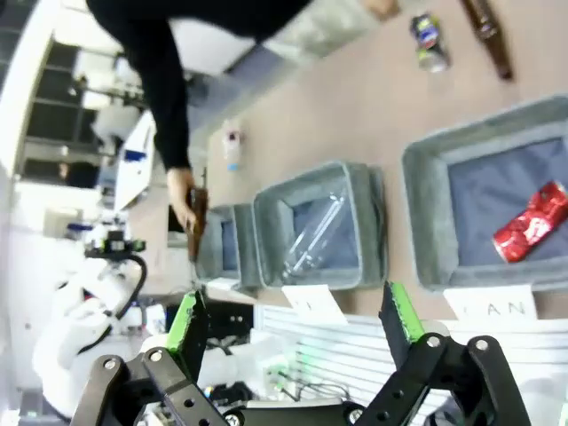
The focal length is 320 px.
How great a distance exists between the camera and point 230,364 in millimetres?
867

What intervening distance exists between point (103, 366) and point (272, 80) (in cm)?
259.0

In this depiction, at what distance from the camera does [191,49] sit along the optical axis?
249.8 centimetres

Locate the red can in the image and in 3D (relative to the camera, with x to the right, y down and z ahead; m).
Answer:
(532, 222), at (0.319, 0.005, 0.330)

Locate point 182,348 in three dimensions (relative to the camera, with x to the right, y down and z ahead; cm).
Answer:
(-3.7, 4.7, 10.6)

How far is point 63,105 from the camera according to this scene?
396.1 cm

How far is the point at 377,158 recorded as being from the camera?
0.600 metres

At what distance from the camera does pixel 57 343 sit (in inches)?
25.77

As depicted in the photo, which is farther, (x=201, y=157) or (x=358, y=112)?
(x=201, y=157)

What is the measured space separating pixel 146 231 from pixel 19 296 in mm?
4005

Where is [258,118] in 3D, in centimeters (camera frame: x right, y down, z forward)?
(-7.6, -30.1, 93.9)

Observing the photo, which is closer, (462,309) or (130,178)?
(462,309)

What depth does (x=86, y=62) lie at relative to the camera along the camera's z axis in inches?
145.66

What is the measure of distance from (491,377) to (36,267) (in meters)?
6.061

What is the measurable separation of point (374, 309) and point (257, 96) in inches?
92.73

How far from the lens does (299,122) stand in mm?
788

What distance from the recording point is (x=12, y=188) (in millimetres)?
4213

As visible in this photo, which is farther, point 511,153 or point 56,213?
point 56,213
